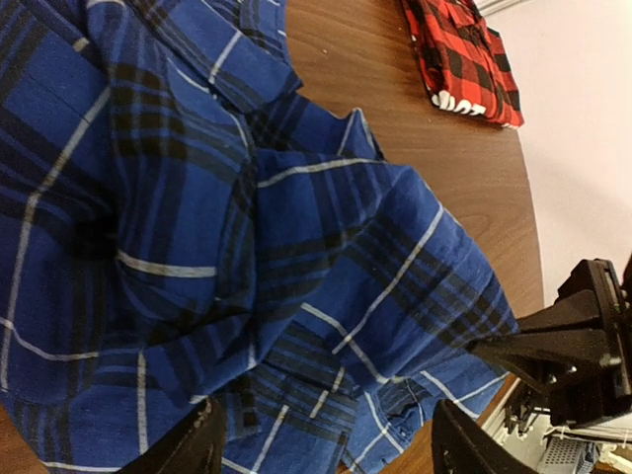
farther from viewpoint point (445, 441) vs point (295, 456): point (295, 456)
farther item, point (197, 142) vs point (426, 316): point (426, 316)
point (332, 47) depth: 257 mm
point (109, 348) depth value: 121 mm
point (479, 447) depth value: 62 mm
